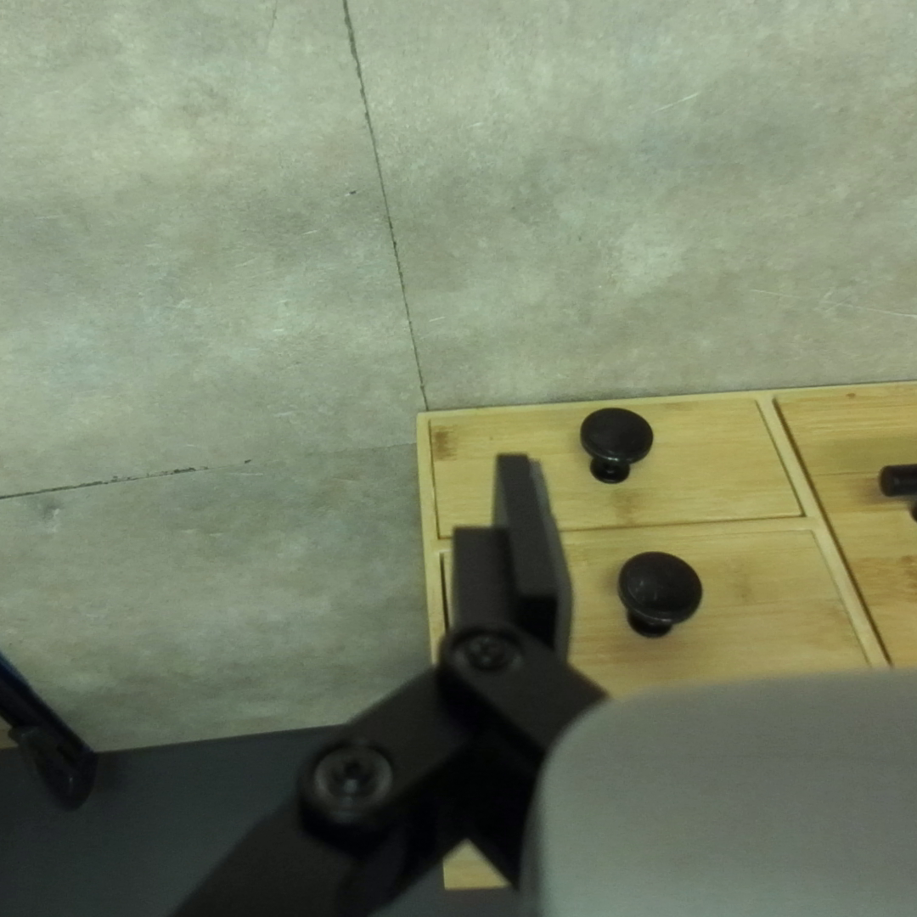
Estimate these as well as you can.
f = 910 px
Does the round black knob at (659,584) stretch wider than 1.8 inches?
nope
